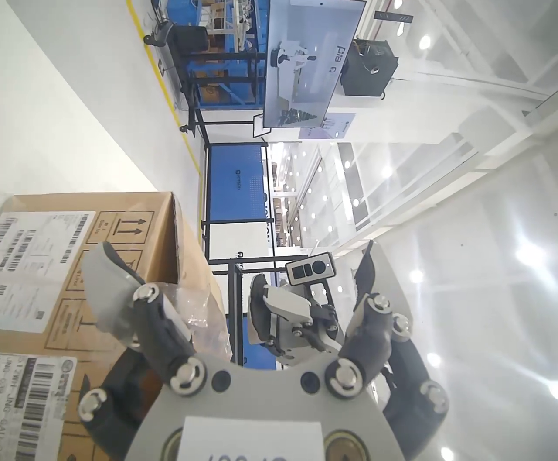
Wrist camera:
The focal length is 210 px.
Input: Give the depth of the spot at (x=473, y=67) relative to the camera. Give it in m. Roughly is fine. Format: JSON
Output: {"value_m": 4.2}
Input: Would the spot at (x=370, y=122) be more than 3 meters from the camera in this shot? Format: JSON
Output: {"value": true}
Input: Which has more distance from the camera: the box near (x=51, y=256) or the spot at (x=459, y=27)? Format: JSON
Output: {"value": "spot at (x=459, y=27)"}
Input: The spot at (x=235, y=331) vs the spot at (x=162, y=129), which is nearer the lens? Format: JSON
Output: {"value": "spot at (x=235, y=331)"}
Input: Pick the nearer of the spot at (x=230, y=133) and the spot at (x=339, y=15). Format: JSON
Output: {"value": "spot at (x=339, y=15)"}
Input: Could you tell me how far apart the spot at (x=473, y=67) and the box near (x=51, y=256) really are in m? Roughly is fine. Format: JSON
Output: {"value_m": 7.4}
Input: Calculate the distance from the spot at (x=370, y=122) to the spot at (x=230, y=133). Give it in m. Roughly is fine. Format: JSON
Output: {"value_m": 2.5}
